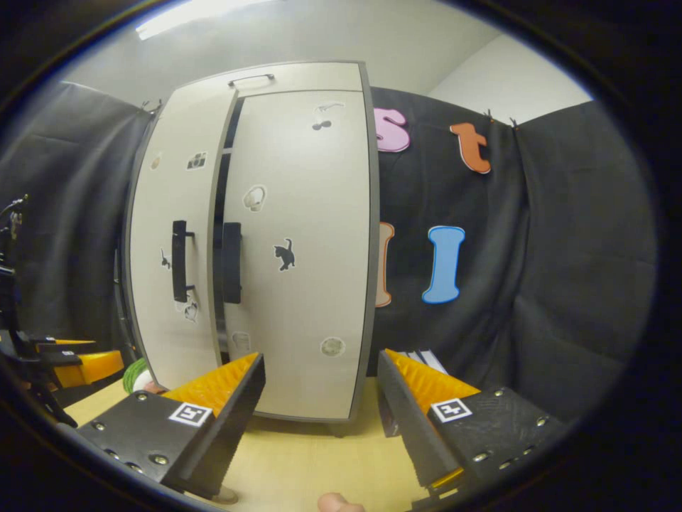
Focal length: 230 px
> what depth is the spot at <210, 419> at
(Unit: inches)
2.3
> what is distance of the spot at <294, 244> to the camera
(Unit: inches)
15.0
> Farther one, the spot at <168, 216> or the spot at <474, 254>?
spot at <474, 254>
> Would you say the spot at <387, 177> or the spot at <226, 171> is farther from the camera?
spot at <387, 177>
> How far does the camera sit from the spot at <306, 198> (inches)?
14.9
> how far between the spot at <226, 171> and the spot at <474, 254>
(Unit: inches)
32.8
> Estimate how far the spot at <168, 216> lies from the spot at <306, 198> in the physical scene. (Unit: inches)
10.0
